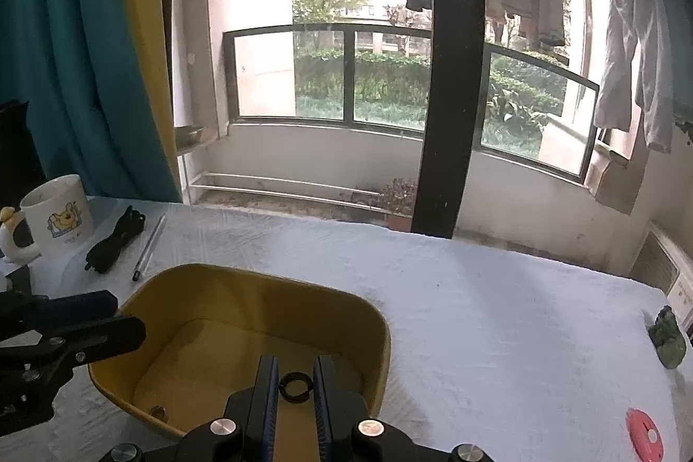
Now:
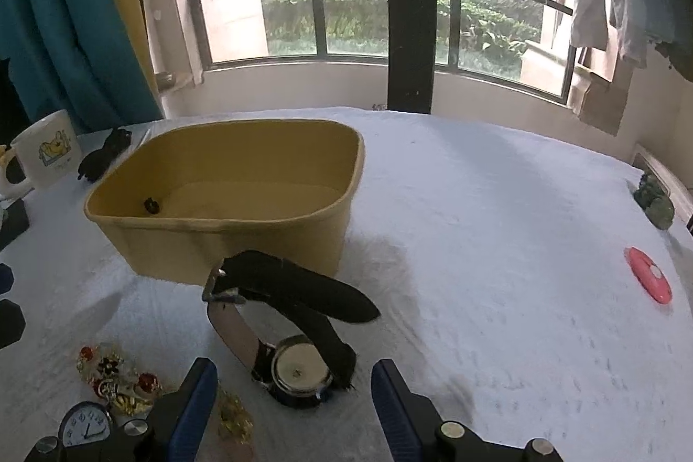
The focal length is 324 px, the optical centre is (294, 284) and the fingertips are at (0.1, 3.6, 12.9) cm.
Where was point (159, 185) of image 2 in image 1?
[169, 321]
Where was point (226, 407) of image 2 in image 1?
out of view
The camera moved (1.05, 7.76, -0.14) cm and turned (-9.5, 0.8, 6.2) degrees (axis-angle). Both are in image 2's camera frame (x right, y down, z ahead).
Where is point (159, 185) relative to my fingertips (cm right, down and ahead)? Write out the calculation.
Same point in image 1: (169, 321)
Lens distortion: too large to triangulate
Depth ≈ 23.0 cm
Right of the camera ≈ -10.6 cm
Down from the camera ≈ -7.8 cm
Offset = (right, down, depth) - fingertips = (-10.6, -7.8, 23.0) - (0.1, 3.6, 12.9) = (-10.7, -11.4, 10.1) cm
Between the fingers? no
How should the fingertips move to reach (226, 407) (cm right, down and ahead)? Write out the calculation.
Same point in image 1: out of view, so can't triangulate
Depth ≈ 13.1 cm
Right of the camera ≈ -3.0 cm
Down from the camera ≈ 5.3 cm
Offset = (right, down, depth) - fingertips = (-3.0, 5.3, 13.1) - (0.1, 3.6, 12.9) = (-3.1, 1.7, 0.2) cm
Between the fingers? maybe
